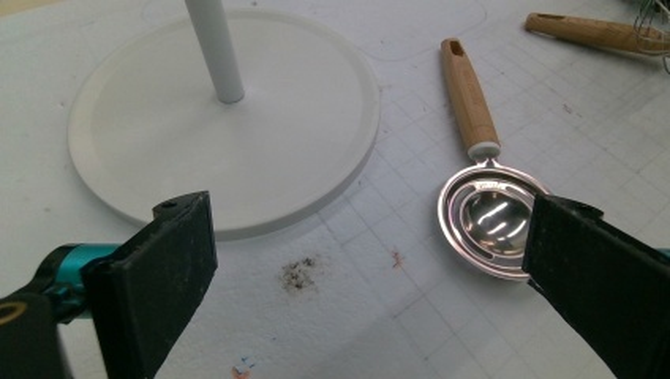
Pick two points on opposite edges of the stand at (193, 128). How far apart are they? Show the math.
Physical span ≈ 20.3 cm
Edges: (68, 145), (378, 104)
Span in pixels = √((378 − 68)² + (145 − 104)²) = 313 px
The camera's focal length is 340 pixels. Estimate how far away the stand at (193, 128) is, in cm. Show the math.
Distance from the camera = focal length × physical span / span in pixels = 340 × 20.3 / 313 = 22.1 cm
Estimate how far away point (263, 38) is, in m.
0.275
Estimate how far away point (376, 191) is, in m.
0.217
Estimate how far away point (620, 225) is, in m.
0.211
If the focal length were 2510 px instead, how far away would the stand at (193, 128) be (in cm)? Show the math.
Distance from the camera = focal length × physical span / span in pixels = 2510 × 20.3 / 313 = 162.8 cm
